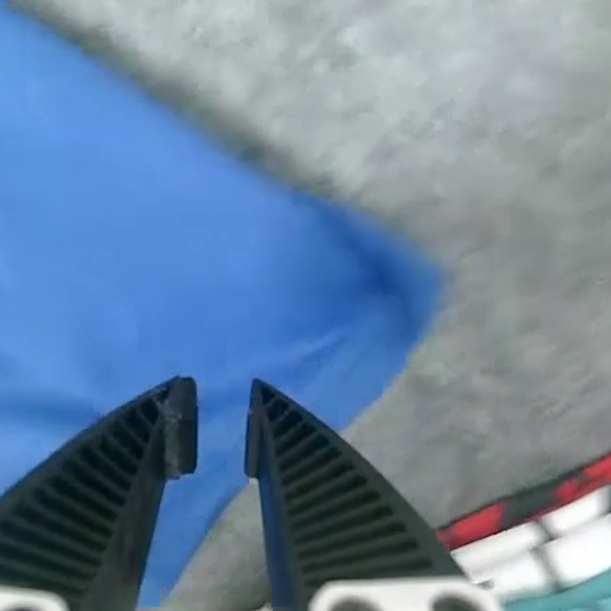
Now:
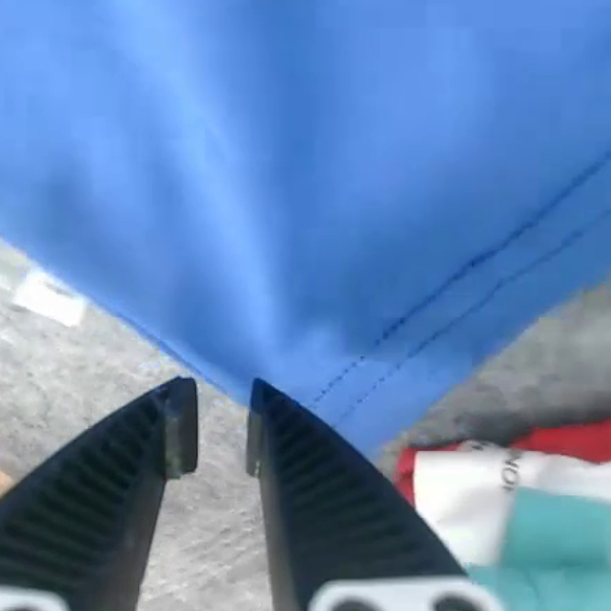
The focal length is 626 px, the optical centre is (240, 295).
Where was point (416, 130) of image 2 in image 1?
hidden
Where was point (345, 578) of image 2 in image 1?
on the gripper
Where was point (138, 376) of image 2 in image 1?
hidden
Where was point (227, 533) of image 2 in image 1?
out of view
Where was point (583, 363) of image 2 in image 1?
hidden
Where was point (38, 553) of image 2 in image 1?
on the gripper
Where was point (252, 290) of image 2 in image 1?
hidden
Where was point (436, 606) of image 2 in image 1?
on the gripper
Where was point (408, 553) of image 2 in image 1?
on the gripper
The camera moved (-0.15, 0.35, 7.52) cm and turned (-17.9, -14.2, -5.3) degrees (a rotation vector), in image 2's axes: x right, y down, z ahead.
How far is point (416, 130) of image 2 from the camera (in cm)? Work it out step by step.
Match in image 1: hidden, so can't triangulate
Estimated depth ≈ 11.9 cm
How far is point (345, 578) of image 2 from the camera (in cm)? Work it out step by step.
Match in image 1: it moves with the camera, so can't triangulate
Estimated depth ≈ 8.1 cm
